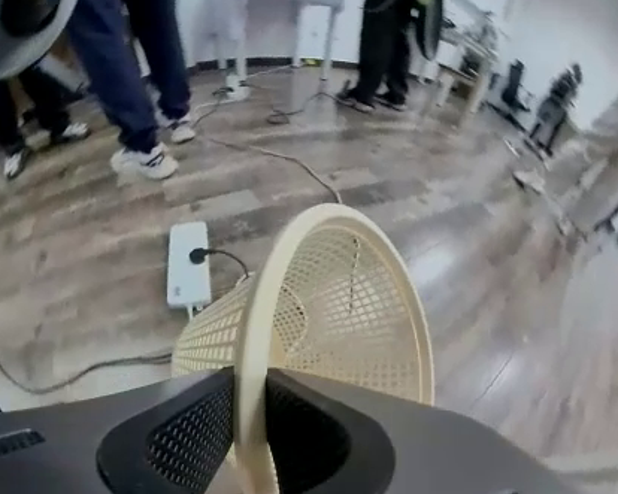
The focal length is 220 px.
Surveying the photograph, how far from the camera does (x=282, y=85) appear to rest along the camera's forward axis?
4.643 feet

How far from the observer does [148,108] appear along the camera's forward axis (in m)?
0.504

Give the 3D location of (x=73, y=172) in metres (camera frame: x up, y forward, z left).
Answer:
(0.322, 0.564, 0.916)

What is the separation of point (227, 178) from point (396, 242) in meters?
0.561

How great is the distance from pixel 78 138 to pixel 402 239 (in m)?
1.504

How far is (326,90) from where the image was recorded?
1.499 m

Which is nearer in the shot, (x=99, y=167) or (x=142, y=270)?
(x=142, y=270)

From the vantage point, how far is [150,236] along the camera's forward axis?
49.2cm

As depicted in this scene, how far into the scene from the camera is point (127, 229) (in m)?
0.486

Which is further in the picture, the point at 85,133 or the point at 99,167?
the point at 85,133

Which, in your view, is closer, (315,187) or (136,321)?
(136,321)

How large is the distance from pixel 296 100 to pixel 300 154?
65.4cm

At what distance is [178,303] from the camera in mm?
392

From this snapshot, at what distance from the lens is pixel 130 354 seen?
322 millimetres

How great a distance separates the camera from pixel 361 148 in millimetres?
986

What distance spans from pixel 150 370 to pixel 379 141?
126.8 cm

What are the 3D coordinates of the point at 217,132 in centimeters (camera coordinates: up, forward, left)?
(51.5, 86.7, 38.2)

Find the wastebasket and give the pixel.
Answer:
(347, 308)
